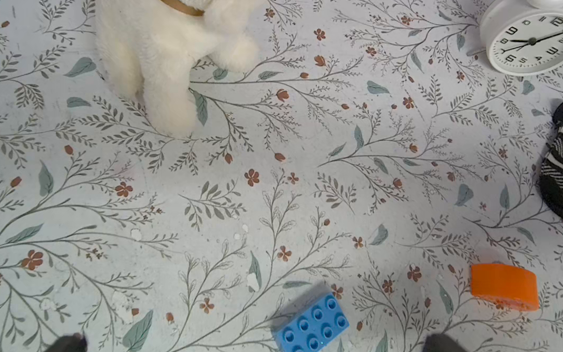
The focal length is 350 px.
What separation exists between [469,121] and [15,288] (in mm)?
522

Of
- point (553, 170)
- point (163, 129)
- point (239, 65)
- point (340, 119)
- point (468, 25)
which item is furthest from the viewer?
point (468, 25)

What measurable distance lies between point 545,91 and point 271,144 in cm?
43.6

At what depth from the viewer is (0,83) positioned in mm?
322

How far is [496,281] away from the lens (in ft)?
1.267

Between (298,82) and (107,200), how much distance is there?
0.240 metres

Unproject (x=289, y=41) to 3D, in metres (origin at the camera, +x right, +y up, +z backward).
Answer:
(0.008, 0.157, -0.432)

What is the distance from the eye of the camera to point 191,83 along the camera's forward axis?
37.8 cm

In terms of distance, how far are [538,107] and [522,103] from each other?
0.027 metres

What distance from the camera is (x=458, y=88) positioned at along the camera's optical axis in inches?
19.16

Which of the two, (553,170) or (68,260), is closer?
(68,260)

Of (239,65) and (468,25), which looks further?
(468,25)

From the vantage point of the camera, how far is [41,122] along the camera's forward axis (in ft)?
1.058

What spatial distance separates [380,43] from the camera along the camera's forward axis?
1.550 feet

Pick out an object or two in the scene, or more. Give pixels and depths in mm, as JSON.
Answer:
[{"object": "red asterisk", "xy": [503, 286], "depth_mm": 382}, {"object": "light-blue oblong brick", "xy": [311, 329], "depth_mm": 325}]

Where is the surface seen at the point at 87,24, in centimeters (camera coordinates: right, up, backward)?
(-21.1, 15.4, -36.4)

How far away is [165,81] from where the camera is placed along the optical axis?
0.308 meters

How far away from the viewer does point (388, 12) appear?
49.5cm
